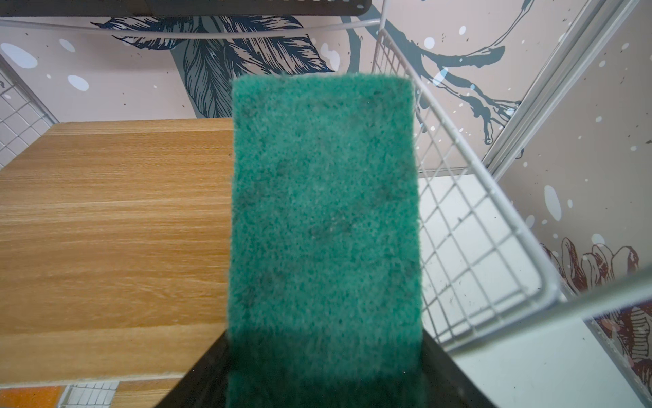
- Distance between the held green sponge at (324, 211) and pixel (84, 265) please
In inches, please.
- Straight line: 5.8 inches.
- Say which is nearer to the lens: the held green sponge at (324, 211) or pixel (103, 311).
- The held green sponge at (324, 211) sits closer.
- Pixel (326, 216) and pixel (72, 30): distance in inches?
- That's roughly 18.7 inches.
